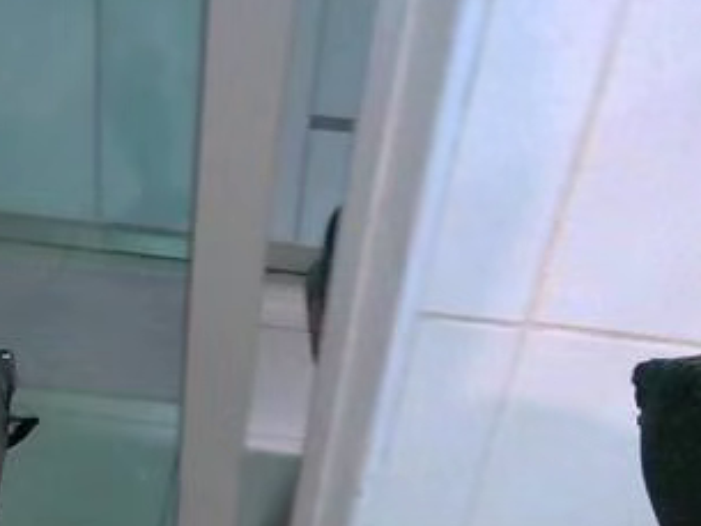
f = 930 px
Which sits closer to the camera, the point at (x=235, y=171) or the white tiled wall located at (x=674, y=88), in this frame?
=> The white tiled wall located at (x=674, y=88) sits closer.
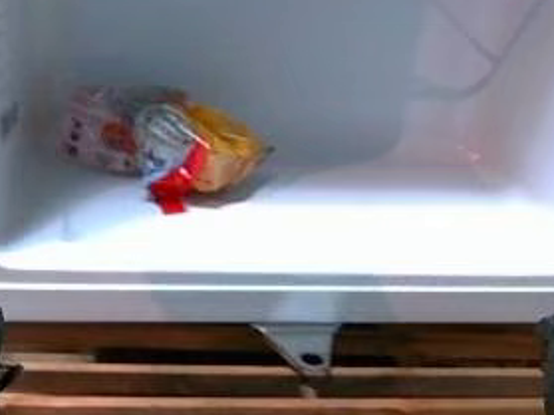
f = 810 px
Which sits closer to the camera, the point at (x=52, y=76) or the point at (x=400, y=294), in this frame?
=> The point at (x=400, y=294) sits closer.
